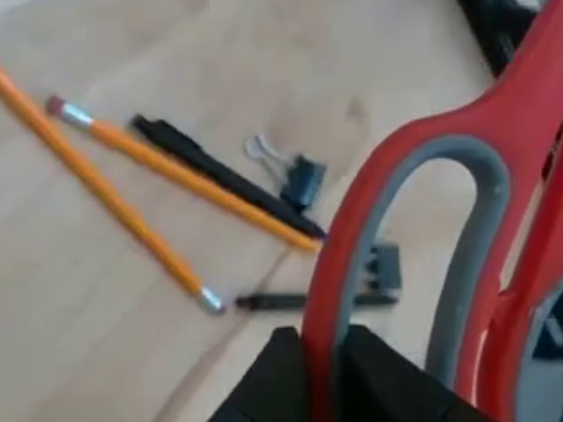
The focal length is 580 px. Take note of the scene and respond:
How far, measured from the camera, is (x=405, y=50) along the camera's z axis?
1.579ft

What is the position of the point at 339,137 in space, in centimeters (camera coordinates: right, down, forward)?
(4.0, -5.0, 40.7)

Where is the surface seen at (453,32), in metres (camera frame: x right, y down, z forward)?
(0.156, -0.161, 0.541)

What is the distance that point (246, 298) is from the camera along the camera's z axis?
0.32m

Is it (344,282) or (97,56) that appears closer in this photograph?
(344,282)

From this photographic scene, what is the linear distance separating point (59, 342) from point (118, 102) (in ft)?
0.40

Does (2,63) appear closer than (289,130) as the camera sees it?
Yes

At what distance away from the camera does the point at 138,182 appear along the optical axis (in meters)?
0.29

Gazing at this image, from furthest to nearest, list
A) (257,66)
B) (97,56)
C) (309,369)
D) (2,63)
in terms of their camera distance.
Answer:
(257,66)
(97,56)
(2,63)
(309,369)

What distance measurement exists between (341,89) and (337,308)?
0.34 m

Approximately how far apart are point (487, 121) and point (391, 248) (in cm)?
31.0

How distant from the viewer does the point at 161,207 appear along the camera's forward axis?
300 millimetres

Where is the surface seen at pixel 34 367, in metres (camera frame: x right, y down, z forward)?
(-0.107, 0.068, 0.242)

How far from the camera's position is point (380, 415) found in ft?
0.24

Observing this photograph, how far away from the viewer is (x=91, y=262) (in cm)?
26.9

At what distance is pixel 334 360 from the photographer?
0.09 m

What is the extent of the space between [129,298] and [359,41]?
26.9 centimetres

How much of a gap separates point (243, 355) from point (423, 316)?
177 mm

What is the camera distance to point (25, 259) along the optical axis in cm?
24.9

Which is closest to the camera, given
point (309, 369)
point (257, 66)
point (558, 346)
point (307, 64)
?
point (309, 369)

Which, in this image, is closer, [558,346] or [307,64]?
[307,64]

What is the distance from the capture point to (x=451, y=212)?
491 millimetres

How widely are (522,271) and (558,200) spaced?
0.01 meters
